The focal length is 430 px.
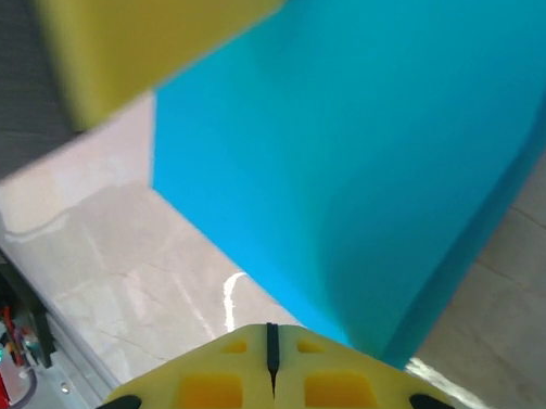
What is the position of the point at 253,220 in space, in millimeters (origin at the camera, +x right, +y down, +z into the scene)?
(-5, 4, 110)

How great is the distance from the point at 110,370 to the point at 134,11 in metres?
0.256

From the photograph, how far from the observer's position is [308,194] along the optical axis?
0.305 feet

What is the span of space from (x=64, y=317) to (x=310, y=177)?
0.889 ft

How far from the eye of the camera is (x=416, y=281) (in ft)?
0.267

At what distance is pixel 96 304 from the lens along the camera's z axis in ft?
0.766

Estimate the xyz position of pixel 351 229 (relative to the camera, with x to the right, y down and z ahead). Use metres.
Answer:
(0.016, 0.005, 0.088)

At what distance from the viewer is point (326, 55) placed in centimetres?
7.7

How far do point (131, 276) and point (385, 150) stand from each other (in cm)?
14.0

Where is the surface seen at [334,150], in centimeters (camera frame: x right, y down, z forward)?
(1.2, -1.1, 8.3)

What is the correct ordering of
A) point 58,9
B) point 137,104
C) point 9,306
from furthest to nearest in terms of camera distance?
point 9,306, point 137,104, point 58,9

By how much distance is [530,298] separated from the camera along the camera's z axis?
6.8 centimetres

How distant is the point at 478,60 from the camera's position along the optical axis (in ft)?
0.198

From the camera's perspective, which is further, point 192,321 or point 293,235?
point 192,321

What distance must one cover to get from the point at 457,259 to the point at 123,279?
0.156 metres

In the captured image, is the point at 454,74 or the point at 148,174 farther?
the point at 148,174

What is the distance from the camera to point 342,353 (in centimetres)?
7.7

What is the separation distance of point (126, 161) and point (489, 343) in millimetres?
124

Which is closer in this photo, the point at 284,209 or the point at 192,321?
the point at 284,209

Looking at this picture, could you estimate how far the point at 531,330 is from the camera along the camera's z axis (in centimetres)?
7.0

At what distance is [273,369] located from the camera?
71 millimetres

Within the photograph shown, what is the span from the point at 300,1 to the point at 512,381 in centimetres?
7.7

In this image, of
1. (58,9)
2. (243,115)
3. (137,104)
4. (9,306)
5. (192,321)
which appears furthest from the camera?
(9,306)
